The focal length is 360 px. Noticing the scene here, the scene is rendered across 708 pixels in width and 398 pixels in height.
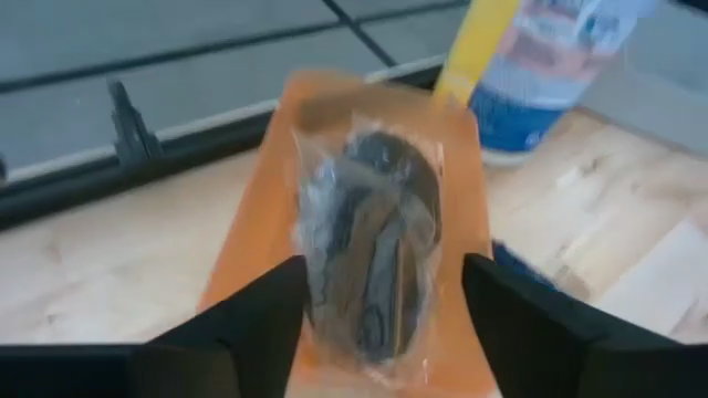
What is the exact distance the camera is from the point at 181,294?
0.684 ft

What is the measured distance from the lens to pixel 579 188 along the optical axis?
0.32 m

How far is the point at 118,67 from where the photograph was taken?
60.90 inches

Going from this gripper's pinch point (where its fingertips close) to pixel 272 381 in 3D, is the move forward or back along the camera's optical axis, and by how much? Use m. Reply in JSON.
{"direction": "back", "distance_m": 0.034}

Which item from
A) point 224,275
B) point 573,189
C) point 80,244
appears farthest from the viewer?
point 573,189

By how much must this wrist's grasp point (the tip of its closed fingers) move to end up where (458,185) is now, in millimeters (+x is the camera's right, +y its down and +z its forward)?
(56, -30, 122)

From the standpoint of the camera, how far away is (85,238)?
0.22 metres

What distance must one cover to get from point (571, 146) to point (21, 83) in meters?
1.93

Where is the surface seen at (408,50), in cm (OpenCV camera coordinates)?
(29.8, -86.6, 202.9)

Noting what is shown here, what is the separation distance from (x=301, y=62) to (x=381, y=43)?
51.7 centimetres

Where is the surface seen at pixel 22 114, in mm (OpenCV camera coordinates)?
(-1252, -332, 1332)

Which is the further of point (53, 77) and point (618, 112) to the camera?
point (53, 77)

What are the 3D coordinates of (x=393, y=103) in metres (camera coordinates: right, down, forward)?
(0.026, -0.069, 0.249)

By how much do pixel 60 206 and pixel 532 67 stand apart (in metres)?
0.32

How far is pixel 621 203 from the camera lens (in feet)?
1.04

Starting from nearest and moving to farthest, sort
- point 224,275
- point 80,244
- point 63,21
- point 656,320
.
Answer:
point 224,275 → point 80,244 → point 656,320 → point 63,21

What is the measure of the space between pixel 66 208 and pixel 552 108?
0.34 meters

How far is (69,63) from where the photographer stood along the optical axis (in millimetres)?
1519

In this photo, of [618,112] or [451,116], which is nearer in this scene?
[451,116]

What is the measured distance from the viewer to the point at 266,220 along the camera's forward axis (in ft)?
0.67

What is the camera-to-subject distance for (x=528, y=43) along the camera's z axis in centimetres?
22.9

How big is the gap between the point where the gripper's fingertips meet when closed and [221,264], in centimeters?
8.0

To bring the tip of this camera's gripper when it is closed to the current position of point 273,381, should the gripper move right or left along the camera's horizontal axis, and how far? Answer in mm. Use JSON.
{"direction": "left", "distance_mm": 28}

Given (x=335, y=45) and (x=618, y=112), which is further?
(x=335, y=45)

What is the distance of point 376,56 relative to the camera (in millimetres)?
1935

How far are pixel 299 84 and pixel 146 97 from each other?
153.5cm

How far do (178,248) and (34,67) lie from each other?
1.84 meters
